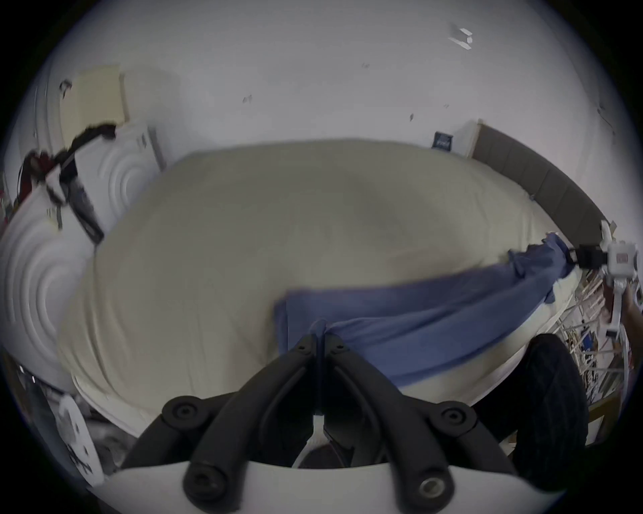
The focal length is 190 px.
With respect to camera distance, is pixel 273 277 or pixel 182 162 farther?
pixel 182 162

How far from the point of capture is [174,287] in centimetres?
25.9

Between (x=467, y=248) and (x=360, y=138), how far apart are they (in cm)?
96.7

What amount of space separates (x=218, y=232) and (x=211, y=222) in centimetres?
4.9

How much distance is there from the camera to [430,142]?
1.03 meters

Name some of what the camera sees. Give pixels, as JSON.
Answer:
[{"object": "shirt", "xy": [436, 305]}]

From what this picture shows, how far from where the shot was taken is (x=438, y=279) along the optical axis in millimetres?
284

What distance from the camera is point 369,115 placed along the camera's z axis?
0.89 meters

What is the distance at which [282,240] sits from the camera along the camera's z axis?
0.34 metres

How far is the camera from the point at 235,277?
0.922 ft

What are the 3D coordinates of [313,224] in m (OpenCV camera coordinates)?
(-0.017, -0.067, 0.370)

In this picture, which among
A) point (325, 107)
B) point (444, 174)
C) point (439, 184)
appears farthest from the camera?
point (325, 107)

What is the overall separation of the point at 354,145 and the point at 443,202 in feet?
1.77

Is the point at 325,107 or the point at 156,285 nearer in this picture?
the point at 156,285

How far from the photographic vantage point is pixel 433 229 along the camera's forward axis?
376 millimetres

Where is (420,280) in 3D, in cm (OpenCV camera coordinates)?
(16.2, 3.7, 28.5)

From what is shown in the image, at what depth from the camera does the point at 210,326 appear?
22.4cm

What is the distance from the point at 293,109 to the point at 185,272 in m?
1.00
